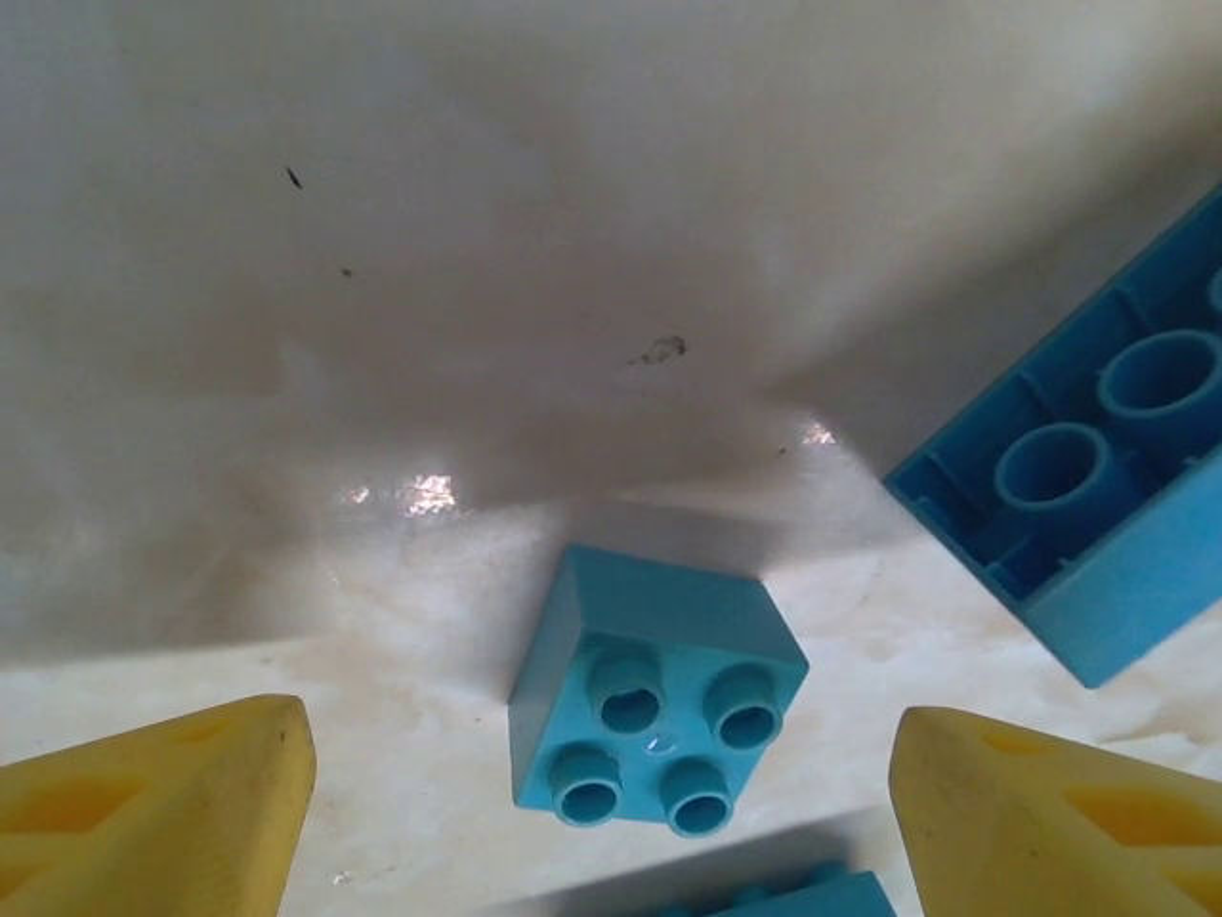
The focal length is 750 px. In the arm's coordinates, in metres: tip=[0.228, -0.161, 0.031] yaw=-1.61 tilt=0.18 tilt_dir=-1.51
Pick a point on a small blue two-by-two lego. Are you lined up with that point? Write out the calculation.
Small blue two-by-two lego: at (659, 709)
Going straight down, the gripper lands at: (603, 734)
Offset right in the picture: about 0.007 m
Offset up in the picture: about 0.004 m
Picture right, in the arm's axes = (cos(yaw), sin(yaw)) = (cos(-1.61), sin(-1.61)) = (-0.039, -0.999)
Picture up, in the arm's axes = (-sin(yaw), cos(yaw)) = (0.999, -0.039)
Move = offset right * picture right + offset up * picture up = 0.007 * (-0.039, -0.999) + 0.004 * (0.999, -0.039) = (0.004, -0.007) m
Goal = tip + move = (0.228, -0.161) + (0.004, -0.007) = (0.232, -0.168) m
Length of the move = sqrt(0.004^2 + (-0.007)^2) = 0.008 m
Lined up (within 0.02 m)? 0.008 < 0.02, so yes
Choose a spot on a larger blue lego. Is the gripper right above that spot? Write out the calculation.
Larger blue lego: at (1108, 497)
Going straight down, the gripper lands at: (603, 734)
Offset right in the picture: about 0.057 m
Offset up in the picture: about 0.031 m
Picture right, in the arm's axes = (cos(yaw), sin(yaw)) = (cos(-1.61), sin(-1.61)) = (-0.039, -0.999)
Picture up, in the arm's axes = (-sin(yaw), cos(yaw)) = (0.999, -0.039)
Move = offset right * picture right + offset up * picture up = 0.057 * (-0.039, -0.999) + 0.031 * (0.999, -0.039) = (0.029, -0.058) m
Goal = tip + move = (0.228, -0.161) + (0.029, -0.058) = (0.257, -0.219) m
Length of the move = sqrt(0.029^2 + (-0.058)^2) = 0.065 m
Lined up (within 0.02 m)? 0.065 >= 0.02, so no
